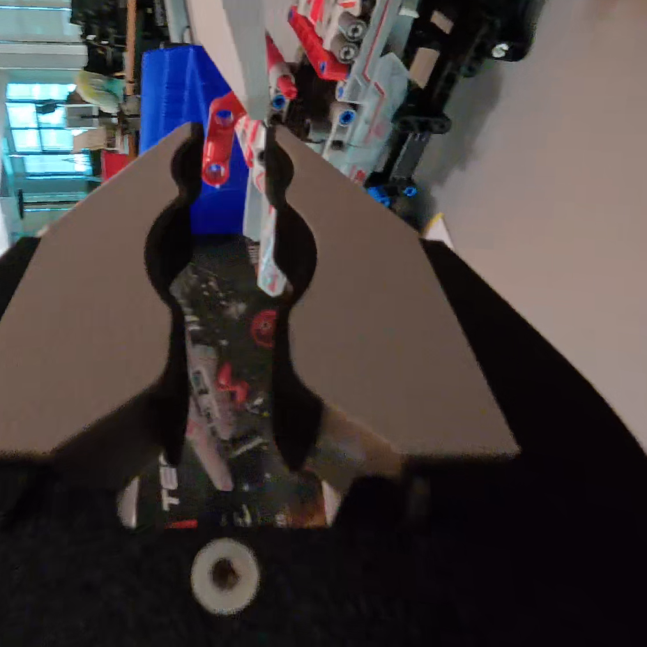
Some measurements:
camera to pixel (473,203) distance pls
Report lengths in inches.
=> About 9.6 inches
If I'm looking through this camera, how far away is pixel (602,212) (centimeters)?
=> About 18.7 centimeters
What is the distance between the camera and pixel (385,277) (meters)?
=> About 0.091 meters
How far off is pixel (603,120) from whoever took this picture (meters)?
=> About 0.178 meters
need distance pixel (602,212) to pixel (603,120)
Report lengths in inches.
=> About 1.1 inches
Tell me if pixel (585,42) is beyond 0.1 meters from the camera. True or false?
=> True
